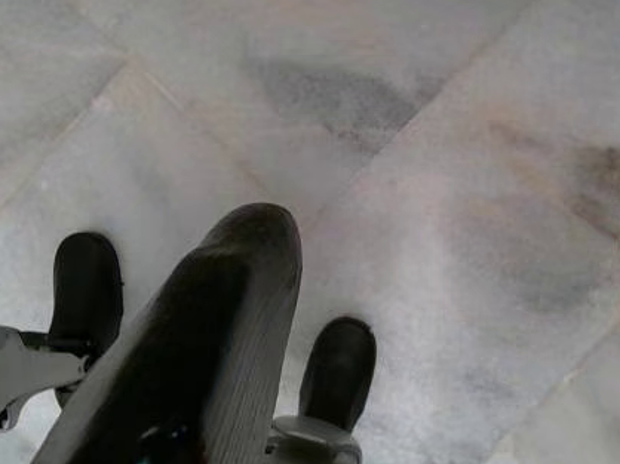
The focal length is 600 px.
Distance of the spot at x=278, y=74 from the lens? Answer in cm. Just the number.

66.8

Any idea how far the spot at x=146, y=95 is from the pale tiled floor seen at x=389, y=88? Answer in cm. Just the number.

27.4

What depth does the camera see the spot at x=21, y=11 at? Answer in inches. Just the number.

27.8

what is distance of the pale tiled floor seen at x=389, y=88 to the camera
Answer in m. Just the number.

0.652

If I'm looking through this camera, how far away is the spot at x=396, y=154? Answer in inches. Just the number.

25.7

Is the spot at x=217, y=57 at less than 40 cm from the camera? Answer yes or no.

no

